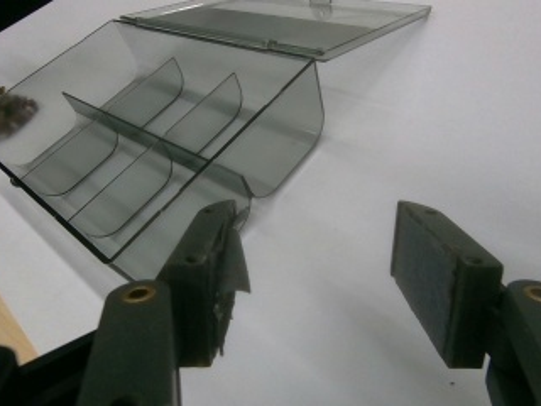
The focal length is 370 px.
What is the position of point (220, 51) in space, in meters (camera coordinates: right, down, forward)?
(-0.028, -0.085, 0.207)

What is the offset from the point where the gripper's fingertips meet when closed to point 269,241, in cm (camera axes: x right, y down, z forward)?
(-1.3, 1.1, 5.8)

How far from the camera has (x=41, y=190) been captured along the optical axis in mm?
218

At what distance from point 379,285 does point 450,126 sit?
9.4cm

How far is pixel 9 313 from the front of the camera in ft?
0.684

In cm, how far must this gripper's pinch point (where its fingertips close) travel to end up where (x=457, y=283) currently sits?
5.1

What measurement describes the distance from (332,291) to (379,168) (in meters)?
0.067

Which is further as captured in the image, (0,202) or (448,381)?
(0,202)

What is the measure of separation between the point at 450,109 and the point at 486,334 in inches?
5.96

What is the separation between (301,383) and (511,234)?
100 millimetres

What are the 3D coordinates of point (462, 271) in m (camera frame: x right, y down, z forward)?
(0.035, 0.013, 0.067)

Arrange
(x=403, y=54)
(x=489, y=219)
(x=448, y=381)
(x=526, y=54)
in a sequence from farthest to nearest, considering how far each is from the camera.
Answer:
(x=403, y=54) > (x=526, y=54) > (x=489, y=219) > (x=448, y=381)

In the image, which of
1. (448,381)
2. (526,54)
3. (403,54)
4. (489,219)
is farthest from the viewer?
(403,54)

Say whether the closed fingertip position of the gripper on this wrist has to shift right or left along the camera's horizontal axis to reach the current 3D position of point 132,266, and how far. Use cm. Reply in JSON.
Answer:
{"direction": "left", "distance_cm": 6.2}

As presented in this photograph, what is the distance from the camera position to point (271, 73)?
193 millimetres

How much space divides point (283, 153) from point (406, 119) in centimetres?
7.1

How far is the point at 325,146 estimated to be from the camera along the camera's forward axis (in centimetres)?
19.6

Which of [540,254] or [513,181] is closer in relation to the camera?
[540,254]

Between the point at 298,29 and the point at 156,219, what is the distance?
0.200 metres

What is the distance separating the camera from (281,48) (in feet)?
0.587

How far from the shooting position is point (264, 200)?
0.185m

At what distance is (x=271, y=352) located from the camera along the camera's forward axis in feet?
0.460

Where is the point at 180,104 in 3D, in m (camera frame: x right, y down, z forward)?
(-0.061, -0.068, 0.253)

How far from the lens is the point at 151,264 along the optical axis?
131mm

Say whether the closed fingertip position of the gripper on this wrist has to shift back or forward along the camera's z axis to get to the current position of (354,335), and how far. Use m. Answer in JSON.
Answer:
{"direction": "forward", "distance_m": 0.023}

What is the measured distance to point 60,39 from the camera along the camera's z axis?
387 millimetres

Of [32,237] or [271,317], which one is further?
[32,237]
